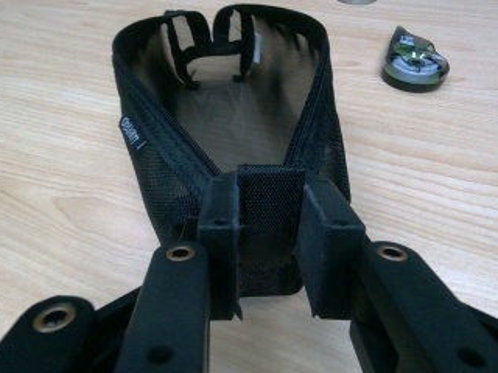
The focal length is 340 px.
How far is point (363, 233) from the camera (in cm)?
7.4
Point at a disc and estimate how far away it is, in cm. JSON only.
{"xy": [416, 66], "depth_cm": 26.8}
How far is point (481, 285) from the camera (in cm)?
15.9
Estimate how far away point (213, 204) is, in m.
0.083
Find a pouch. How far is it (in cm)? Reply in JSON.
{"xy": [231, 117], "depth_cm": 24.3}
